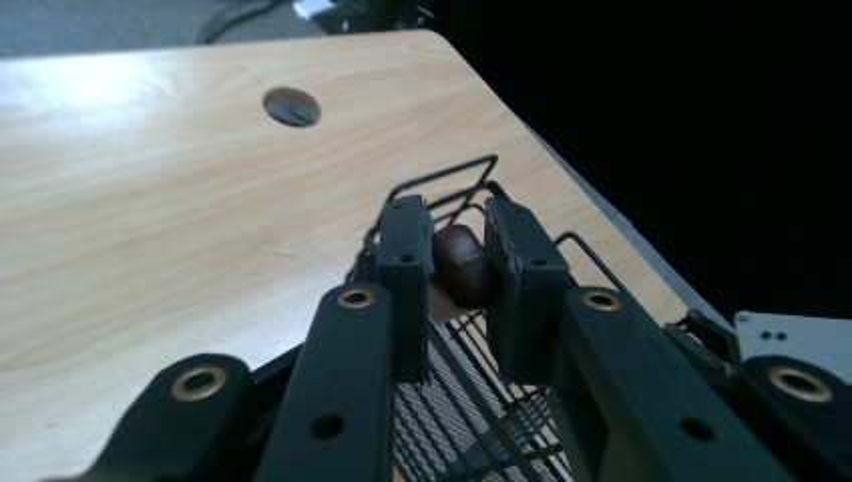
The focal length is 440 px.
Prompt: Estimate the physical length of the brown wooden handle @ <463, 264> from the picture. Give it in cm. Roughly is fine.
Response: 2 centimetres.

Prompt: What's the actual width across the brown wooden handle @ <463, 264>? Give it in cm. Roughly is fine.
Response: 1 centimetre.

Prompt: Depth of the brown wooden handle @ <463, 264> from the viewer? Give it in cm. Roughly is fine.
Response: 10 centimetres.

